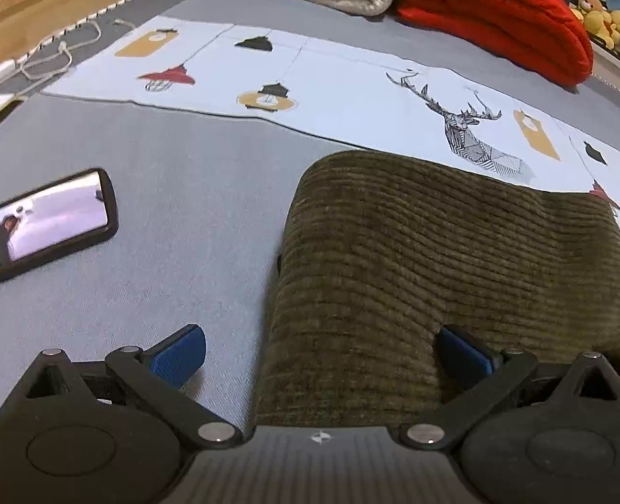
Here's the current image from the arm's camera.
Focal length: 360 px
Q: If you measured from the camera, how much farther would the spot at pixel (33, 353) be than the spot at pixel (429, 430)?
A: 0.100m.
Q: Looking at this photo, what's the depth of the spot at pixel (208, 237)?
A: 0.235m.
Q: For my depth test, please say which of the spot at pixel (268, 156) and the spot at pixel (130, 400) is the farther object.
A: The spot at pixel (268, 156).
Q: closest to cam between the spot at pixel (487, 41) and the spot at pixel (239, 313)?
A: The spot at pixel (239, 313).
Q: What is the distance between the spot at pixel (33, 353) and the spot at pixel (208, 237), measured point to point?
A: 0.143m.
